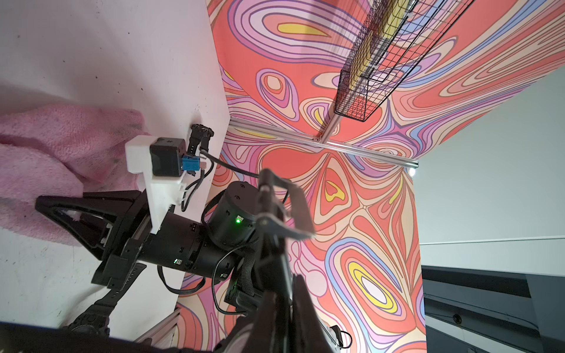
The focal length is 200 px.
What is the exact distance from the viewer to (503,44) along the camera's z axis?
0.495 meters

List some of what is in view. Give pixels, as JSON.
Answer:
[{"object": "watch strap", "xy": [118, 294]}]

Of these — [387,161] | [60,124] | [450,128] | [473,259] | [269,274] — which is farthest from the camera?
[473,259]

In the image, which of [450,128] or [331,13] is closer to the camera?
[331,13]

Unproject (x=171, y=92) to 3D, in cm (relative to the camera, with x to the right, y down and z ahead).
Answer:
(-22.6, -15.3, 39.7)

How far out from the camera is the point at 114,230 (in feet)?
0.672

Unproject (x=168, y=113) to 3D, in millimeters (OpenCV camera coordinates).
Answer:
(-232, -114, 398)

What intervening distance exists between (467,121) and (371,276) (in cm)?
66.4

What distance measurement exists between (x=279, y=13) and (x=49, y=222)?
578 mm

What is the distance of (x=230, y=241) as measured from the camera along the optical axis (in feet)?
0.800

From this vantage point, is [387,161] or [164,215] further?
[387,161]

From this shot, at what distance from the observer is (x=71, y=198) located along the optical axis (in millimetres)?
201

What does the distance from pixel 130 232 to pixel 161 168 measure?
3.29 inches

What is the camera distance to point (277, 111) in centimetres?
84.4

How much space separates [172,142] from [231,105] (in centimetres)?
70.7

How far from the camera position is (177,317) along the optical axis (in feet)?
2.189

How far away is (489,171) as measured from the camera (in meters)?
1.547

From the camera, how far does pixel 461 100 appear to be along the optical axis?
2.179 ft
